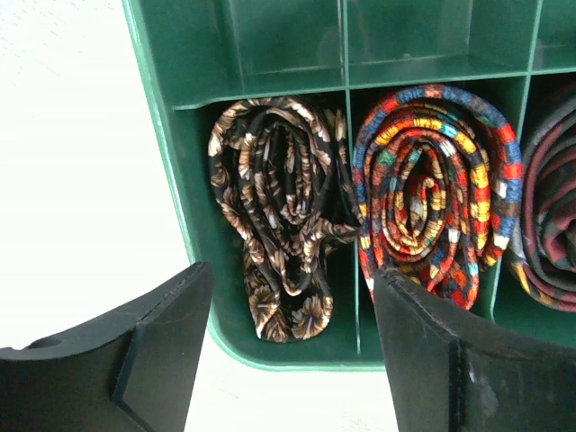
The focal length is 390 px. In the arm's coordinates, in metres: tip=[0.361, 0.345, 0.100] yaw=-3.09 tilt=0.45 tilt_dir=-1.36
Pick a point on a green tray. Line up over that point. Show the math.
Green tray: at (224, 49)
Going straight down, the gripper lands at: (293, 248)
Gap right in the picture ≈ -0.038 m
Gap up in the picture ≈ 0.076 m
Picture right, in the arm's axes = (cos(yaw), sin(yaw)) = (cos(-3.09), sin(-3.09)) = (-0.999, -0.052)
Picture up, in the arm's axes = (-sin(yaw), cos(yaw)) = (0.052, -0.999)
Move = gap right · picture right + gap up · picture up = -0.038 · (-0.999, -0.052) + 0.076 · (0.052, -0.999) = (0.042, -0.074) m
Target = tip + move = (0.361, 0.345) + (0.042, -0.074) = (0.403, 0.271) m
Distance to move = √(0.042² + (-0.074)²) = 0.085 m
Lined up before moving (within 0.02 m)? 0.085 ≥ 0.02, so no
